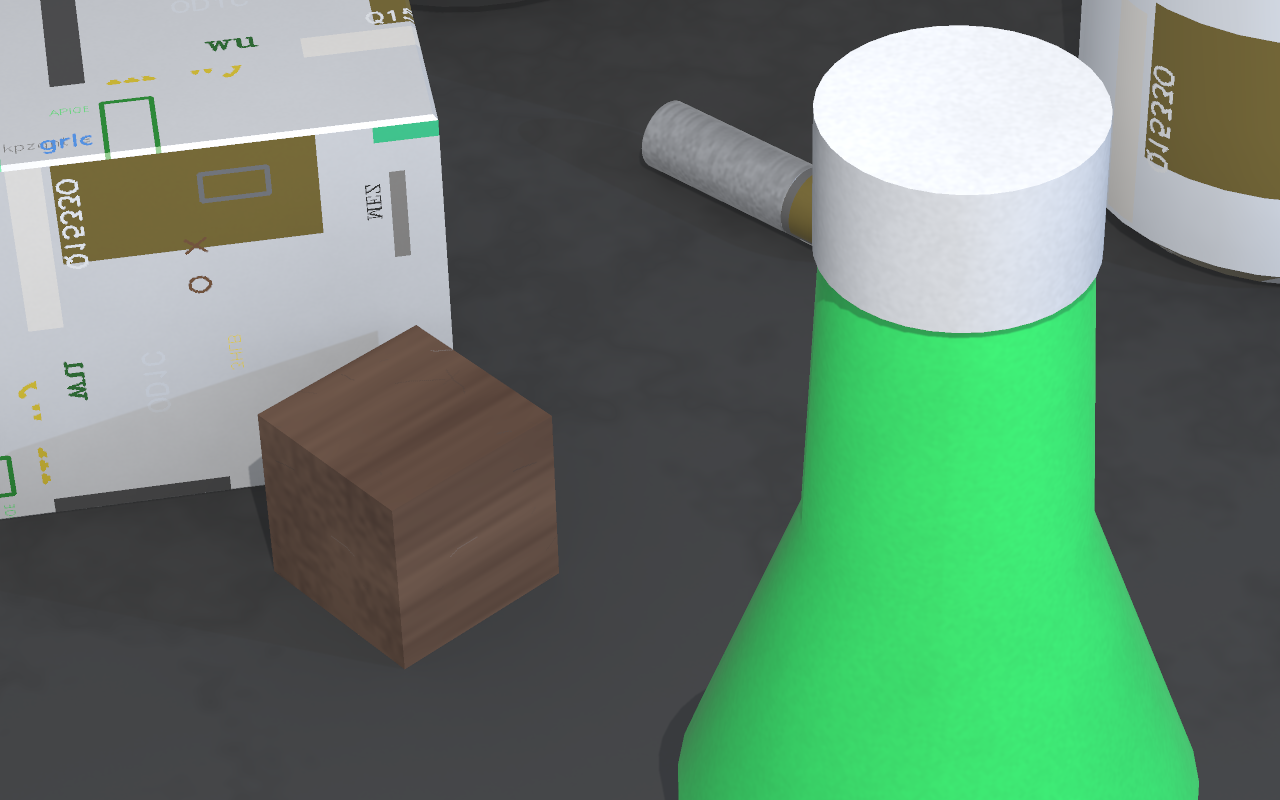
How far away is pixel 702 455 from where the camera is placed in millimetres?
709

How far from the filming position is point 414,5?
32.38 inches

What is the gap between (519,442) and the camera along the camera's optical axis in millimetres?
659

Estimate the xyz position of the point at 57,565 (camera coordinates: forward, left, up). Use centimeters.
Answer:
(68.9, 10.4, -2.9)

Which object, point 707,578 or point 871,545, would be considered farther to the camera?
point 707,578

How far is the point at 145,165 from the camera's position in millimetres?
656

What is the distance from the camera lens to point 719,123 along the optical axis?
767mm

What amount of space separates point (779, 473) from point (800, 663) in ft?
0.933

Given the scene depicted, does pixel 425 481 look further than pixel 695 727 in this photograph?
Yes

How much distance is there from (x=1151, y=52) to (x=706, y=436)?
110mm

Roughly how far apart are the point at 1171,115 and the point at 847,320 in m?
0.344

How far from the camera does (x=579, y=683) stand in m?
0.662

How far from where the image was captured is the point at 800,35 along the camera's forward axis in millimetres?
816

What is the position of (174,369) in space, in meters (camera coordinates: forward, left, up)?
(0.684, 0.082, 0.005)

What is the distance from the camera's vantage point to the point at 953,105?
0.389 m

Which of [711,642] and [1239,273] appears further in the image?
[1239,273]

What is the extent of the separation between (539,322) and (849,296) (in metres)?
0.352
